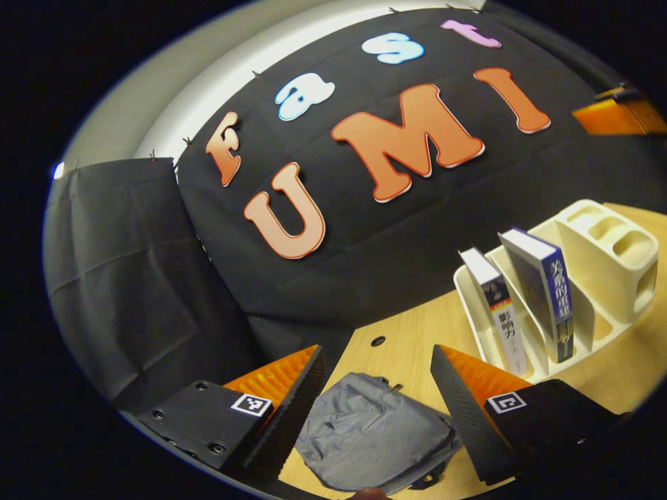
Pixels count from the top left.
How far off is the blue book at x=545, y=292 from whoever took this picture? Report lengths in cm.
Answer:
17.9
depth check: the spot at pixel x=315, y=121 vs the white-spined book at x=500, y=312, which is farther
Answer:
spot at pixel x=315, y=121
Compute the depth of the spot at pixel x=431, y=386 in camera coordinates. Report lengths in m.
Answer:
0.350
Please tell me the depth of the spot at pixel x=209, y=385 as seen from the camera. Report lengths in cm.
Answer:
7.2
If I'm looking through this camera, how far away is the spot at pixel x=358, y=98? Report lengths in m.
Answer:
0.549
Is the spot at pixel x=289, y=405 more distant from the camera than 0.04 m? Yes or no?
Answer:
Yes.
